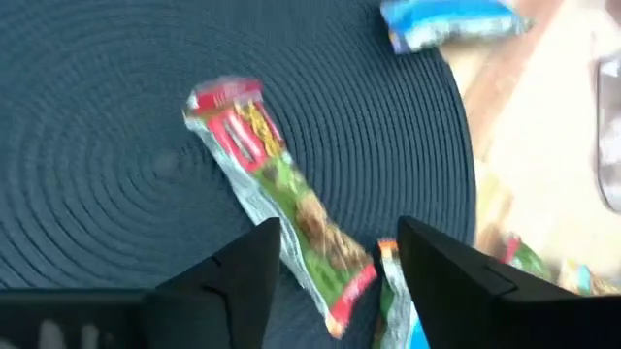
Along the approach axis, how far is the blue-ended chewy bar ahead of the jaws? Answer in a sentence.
In the pointing direction, the distance still to close between the jaws and the blue-ended chewy bar is 114 mm.
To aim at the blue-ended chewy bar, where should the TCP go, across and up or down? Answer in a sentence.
To point right at the blue-ended chewy bar, I need to shift 57 mm right and 80 mm up.
